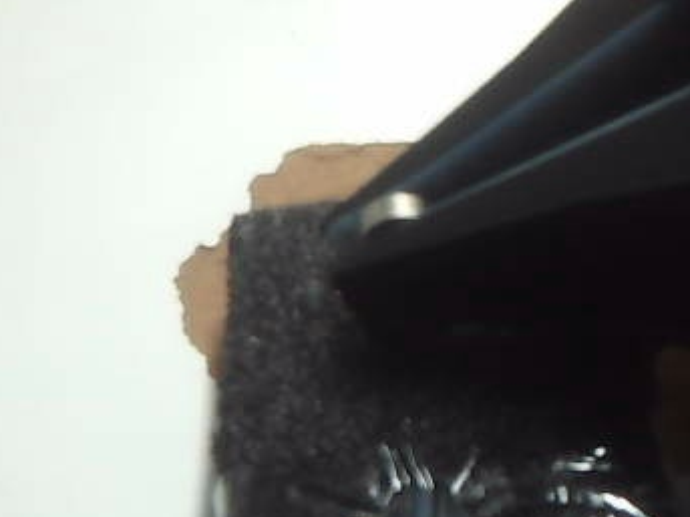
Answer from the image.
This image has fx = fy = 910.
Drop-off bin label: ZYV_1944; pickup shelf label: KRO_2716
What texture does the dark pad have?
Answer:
It looks fuzzy and speckled, like felt or foam.
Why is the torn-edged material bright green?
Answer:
It isn't green; it's brown.
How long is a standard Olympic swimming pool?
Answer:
A standard Olympic swimming pool is 50 metres long.
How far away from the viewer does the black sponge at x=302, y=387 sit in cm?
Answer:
14.4 centimetres.
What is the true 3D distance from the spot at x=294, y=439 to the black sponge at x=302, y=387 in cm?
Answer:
0.9 centimetres.
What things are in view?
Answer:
A dark fuzzy pad, torn brown material, a black gripper, a white surface
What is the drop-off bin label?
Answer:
The drop-off bin label is ZYV_1944.
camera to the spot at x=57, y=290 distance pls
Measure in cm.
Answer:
21.1 centimetres.
